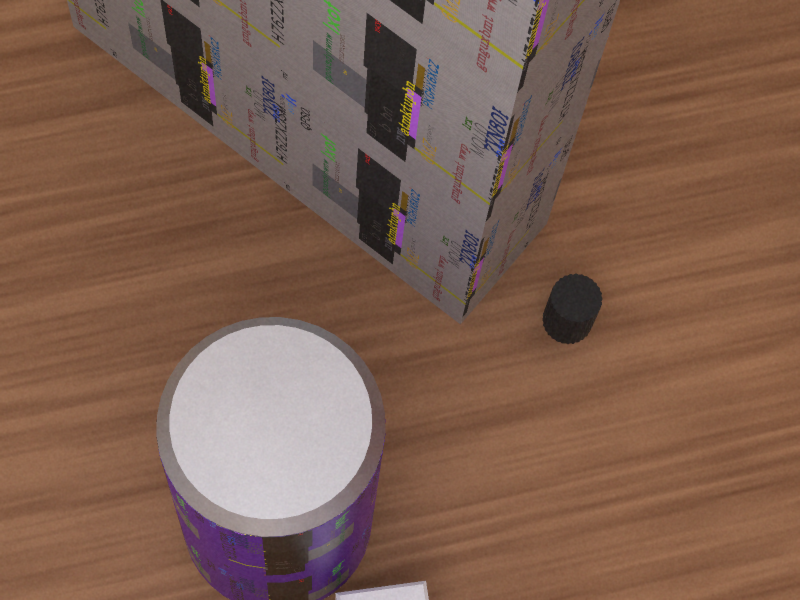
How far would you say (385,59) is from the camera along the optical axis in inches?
19.71

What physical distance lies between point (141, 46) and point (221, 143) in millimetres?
49

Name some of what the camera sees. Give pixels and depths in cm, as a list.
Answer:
- can (273,458): 48.5 cm

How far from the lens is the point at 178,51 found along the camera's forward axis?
61.1 centimetres

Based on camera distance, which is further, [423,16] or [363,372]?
[363,372]

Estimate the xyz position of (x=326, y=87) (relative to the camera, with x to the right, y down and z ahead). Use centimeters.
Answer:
(-2.3, -6.8, 54.6)

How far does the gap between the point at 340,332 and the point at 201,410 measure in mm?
146

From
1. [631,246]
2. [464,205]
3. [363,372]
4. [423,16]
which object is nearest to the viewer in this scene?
[423,16]

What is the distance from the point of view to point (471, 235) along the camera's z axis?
559 millimetres

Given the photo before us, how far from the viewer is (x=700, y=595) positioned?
0.601 meters

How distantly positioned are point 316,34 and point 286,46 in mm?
25

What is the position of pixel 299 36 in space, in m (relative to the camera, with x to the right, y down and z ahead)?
(-0.031, -0.082, 0.529)

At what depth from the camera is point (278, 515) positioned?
18.86 inches

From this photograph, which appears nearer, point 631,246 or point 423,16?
point 423,16

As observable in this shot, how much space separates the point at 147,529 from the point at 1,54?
0.198 m

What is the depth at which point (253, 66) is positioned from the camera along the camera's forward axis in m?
0.574

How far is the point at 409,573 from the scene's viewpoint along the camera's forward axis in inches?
23.55

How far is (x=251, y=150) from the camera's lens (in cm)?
63.9
